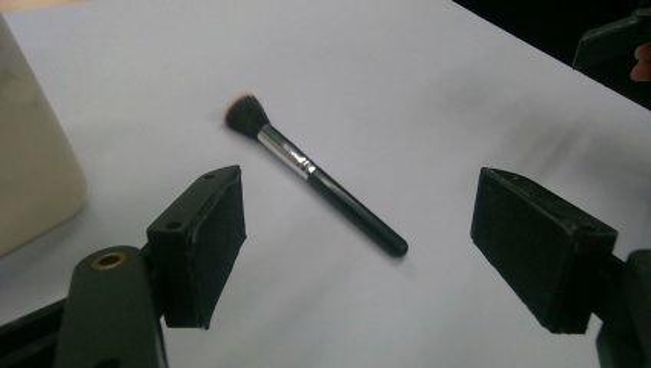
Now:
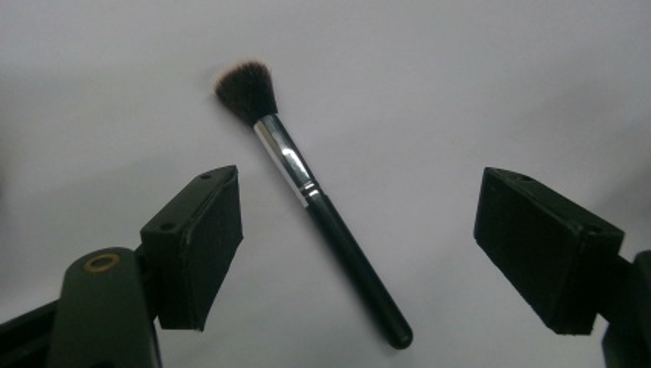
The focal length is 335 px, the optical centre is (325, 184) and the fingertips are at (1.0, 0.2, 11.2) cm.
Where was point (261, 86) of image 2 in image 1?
[258, 107]
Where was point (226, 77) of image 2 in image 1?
[233, 106]
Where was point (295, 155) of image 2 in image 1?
[290, 146]
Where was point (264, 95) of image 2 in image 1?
[261, 113]
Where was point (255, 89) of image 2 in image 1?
[252, 109]
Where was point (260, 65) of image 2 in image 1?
[254, 94]
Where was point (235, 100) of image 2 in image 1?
[240, 119]
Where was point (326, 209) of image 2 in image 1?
[325, 178]
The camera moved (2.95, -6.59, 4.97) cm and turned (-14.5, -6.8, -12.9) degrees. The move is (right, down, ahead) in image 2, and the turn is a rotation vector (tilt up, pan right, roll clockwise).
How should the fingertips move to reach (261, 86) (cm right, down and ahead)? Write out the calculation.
Same point in image 1: (258, 107)
Lens distortion: small
Corrected for the turn = (258, 107) rotated by (14.5, 6.8, 12.9) degrees = (324, 2)
Disparity in y = 2 - 86 = -84 px
Pixels from centre = 2 - 184 = -182 px
Depth = (focal length * move down - pixels from centre * move ahead) / disparity = (335 * (-6.59) - (-182) * 4.97) / (-84) = (-2207.65 - (-904.54)) / (-84) = -1303.11 / (-84) = 15.5 cm
Right of the camera = (x - centre x) * depth / focal length = (261 - 325) * 15.5 / 335 = -3.0 cm
Down from the camera = (y - centre y) * depth / focal length = (86 - 184) * 15.5 / 335 = -4.5 cm
Offset = (right, down, depth) - fingertips = (-3.0, -4.5, 15.5) - (1.0, 0.2, 11.2) = (-4.0, -4.7, 4.3) cm
If I closed now, would that point be between the fingertips? no
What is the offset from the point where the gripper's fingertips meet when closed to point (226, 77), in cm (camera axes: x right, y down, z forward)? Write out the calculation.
Same point in image 1: (233, 106)
Lens distortion: small
Corrected for the turn = (233, 106) rotated by (14.5, 6.8, 12.9) degrees = (298, -4)
Disparity in y = -4 - 77 = -81 px
Pixels from centre = -4 - 184 = -188 px
Depth = (focal length * move down - pixels from centre * move ahead) / disparity = (335 * (-6.59) - (-188) * 4.97) / (-81) = (-2207.65 - (-934.36)) / (-81) = -1273.29 / (-81) = 15.7 cm
Right of the camera = (x - centre x) * depth / focal length = (226 - 325) * 15.7 / 335 = -4.6 cm
Down from the camera = (y - centre y) * depth / focal length = (77 - 184) * 15.7 / 335 = -5.0 cm
Offset = (right, down, depth) - fingertips = (-4.6, -5.0, 15.7) - (1.0, 0.2, 11.2) = (-5.6, -5.2, 4.5) cm
If I closed now, would that point be between the fingertips? no
